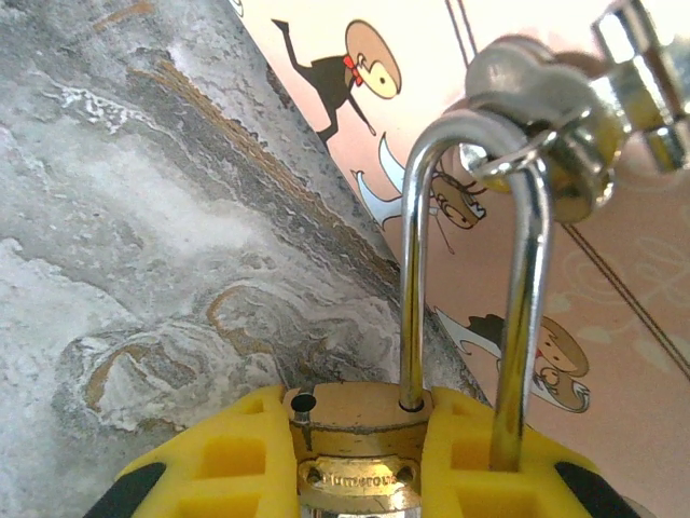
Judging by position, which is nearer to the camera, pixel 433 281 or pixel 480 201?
pixel 480 201

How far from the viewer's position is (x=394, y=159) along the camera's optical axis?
0.079 m

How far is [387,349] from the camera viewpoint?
0.109 m

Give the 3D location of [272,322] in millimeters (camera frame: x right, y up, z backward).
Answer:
(-16, -14, -97)

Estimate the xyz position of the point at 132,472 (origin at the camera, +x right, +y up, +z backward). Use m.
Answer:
(-0.031, -0.031, -0.061)

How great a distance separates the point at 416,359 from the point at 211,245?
0.050 m

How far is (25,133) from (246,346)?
61mm

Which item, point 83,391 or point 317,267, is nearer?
point 83,391

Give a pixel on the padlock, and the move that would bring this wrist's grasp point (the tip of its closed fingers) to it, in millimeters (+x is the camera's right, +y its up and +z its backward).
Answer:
[356, 426], offset (0, 5, 19)

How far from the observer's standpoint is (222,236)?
9.4 centimetres

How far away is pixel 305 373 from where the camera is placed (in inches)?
3.93

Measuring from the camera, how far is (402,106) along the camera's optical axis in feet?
0.224

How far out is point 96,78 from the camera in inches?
3.35

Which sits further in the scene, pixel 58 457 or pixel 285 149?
pixel 285 149

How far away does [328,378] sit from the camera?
102 mm

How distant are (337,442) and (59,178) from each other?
0.073 metres

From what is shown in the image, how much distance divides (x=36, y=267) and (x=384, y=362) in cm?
7.9

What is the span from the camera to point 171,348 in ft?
0.291
